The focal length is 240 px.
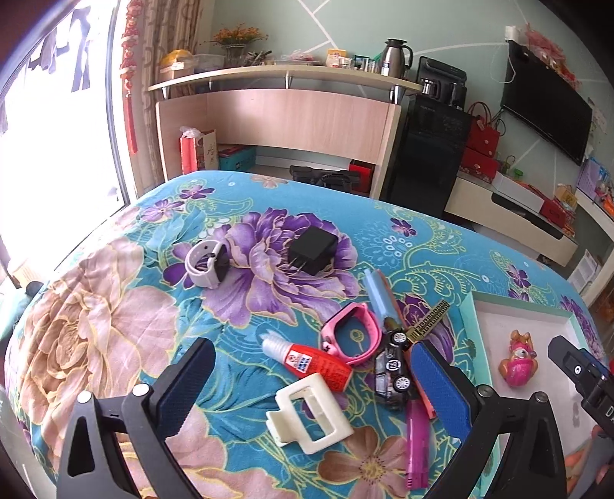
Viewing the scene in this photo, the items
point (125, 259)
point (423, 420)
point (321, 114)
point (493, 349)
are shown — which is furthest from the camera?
point (321, 114)

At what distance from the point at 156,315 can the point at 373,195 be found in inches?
38.09

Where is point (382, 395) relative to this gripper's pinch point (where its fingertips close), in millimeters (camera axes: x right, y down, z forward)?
(53, 58, 22)

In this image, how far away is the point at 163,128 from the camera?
95.1cm

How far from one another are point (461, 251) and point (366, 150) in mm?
1138

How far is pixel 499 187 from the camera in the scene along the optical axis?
103.0 cm

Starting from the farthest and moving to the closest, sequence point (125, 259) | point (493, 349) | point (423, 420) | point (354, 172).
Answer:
point (354, 172), point (125, 259), point (493, 349), point (423, 420)

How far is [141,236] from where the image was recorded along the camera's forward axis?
26.7cm

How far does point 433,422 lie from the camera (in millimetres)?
150

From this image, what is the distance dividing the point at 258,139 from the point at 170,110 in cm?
61.7

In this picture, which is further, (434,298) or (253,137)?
(253,137)

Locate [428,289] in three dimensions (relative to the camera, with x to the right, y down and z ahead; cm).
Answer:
(14.5, 2.3, 26.7)

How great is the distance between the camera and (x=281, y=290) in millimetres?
243

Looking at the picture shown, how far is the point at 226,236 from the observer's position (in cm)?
29.2

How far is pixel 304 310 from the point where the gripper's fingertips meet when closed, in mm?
97

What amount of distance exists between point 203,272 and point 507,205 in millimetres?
1562

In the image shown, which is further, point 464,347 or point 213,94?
point 213,94

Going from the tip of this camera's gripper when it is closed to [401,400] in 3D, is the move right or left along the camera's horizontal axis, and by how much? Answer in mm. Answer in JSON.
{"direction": "right", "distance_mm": 65}

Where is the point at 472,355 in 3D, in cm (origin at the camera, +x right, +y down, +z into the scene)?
(16.8, 8.8, 19.2)

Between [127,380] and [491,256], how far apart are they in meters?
0.529

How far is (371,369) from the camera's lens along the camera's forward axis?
0.188m

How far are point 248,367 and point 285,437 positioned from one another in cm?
7.2

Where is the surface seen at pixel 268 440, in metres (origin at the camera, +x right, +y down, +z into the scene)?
(-0.030, 0.121, 0.135)

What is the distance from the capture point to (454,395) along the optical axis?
64 mm

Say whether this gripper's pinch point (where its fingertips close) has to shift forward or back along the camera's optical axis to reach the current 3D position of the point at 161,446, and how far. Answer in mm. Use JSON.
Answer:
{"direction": "back", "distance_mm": 92}

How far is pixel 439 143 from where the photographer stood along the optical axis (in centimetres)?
93.3

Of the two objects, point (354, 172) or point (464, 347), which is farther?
point (354, 172)
